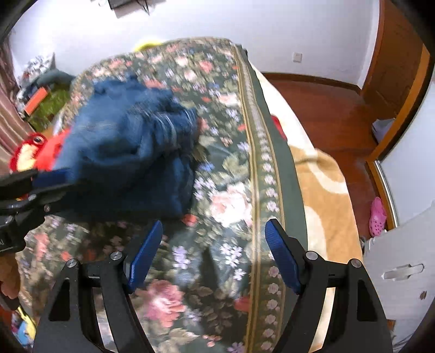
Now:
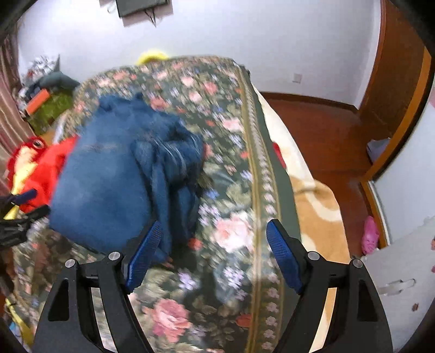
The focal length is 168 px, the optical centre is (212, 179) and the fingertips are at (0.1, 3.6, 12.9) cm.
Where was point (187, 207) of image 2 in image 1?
[181, 181]
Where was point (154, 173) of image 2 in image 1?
[143, 142]
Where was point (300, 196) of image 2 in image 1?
[302, 166]
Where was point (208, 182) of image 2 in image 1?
[203, 155]
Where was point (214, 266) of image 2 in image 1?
[210, 243]
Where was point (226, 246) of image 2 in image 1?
[222, 221]
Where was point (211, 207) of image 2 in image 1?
[207, 180]
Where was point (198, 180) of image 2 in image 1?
[192, 153]
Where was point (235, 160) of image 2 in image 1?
[232, 132]
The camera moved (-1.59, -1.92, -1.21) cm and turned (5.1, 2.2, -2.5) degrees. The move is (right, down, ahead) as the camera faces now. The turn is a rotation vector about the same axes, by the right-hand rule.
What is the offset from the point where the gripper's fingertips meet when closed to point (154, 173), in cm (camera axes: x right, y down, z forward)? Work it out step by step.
Same point in image 1: (143, 142)
Lens distortion: too large to triangulate
Depth ≈ 19.0 cm
Right of the camera ≈ -6.8 cm
Down from the camera ≈ -0.7 cm
From the fingertips = (right, down, depth) − fingertips = (-6.8, -0.7, 19.0) − (0.1, 3.6, 12.9) = (-6.9, -4.3, 6.1) cm
Between the fingers? no
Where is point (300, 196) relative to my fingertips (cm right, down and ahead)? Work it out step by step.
Same point in image 1: (302, 166)
Lens distortion: too large to triangulate
Depth ≈ 22.5 cm
Right of the camera ≈ 13.2 cm
Down from the camera ≈ 2.6 cm
From the fingertips = (right, down, depth) − fingertips = (13.2, 2.6, 22.5) − (0.1, 3.6, 12.9) = (13.1, -1.0, 9.6) cm
Between the fingers? no
